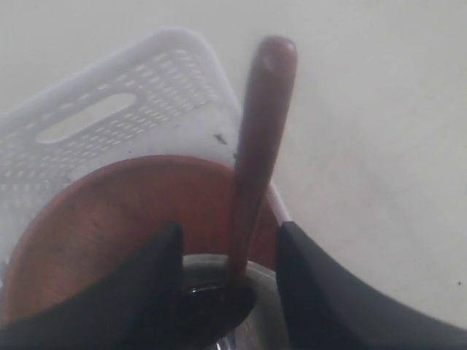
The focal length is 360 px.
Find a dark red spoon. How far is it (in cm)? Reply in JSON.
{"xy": [255, 161], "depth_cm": 21.7}
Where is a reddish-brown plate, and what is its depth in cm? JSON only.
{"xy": [110, 211], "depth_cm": 18.5}
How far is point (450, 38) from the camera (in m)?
0.203
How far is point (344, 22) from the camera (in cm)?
21.6
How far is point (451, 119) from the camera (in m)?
0.201
